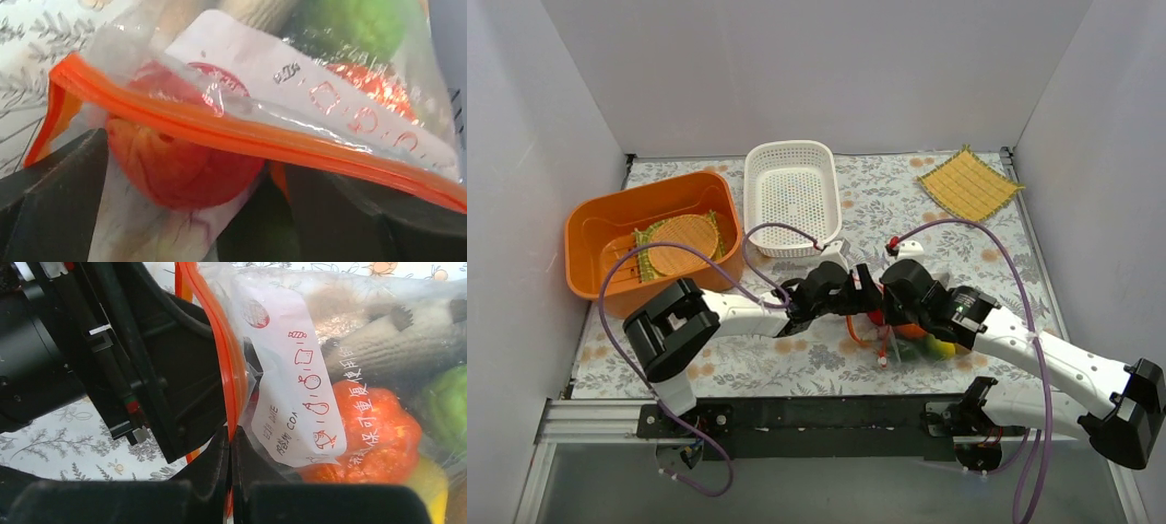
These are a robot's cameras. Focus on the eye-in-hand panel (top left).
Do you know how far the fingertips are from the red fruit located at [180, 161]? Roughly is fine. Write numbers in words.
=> one centimetre
